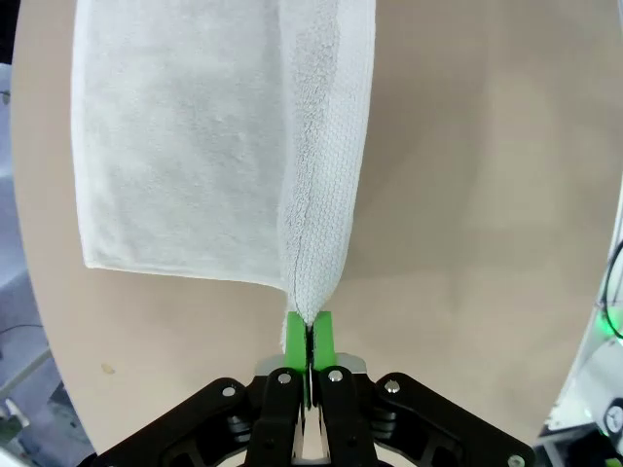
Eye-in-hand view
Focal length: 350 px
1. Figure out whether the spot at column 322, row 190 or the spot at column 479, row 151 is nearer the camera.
The spot at column 322, row 190.
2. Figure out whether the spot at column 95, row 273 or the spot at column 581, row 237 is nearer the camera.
The spot at column 581, row 237.
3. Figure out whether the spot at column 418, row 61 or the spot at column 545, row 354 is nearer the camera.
The spot at column 418, row 61.
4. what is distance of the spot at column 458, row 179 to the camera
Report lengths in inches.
Around 9.3 inches.
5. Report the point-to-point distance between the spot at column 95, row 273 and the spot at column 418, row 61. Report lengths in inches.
Around 13.3 inches.
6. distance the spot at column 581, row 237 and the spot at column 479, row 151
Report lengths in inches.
Around 4.8 inches.
